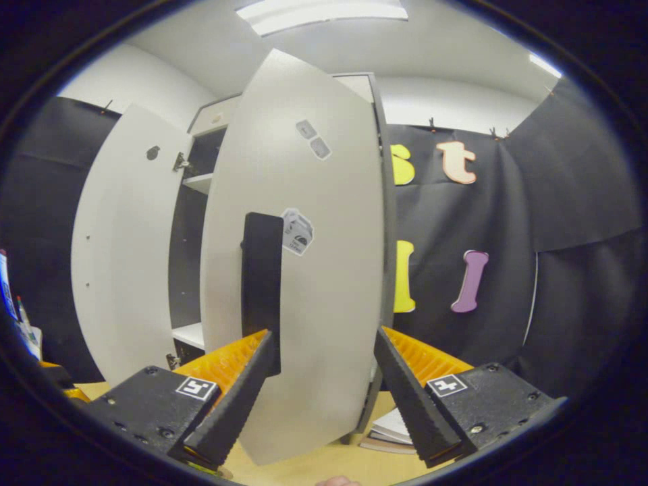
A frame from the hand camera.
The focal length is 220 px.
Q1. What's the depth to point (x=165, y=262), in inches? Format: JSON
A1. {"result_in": 16.1}

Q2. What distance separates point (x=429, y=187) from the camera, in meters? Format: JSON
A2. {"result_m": 0.799}

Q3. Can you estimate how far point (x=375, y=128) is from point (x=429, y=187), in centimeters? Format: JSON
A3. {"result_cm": 56.0}

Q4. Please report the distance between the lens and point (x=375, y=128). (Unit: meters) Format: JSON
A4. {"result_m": 0.354}

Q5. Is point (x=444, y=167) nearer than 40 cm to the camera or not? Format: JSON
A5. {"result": false}

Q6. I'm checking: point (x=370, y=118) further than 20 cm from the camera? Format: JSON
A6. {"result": true}

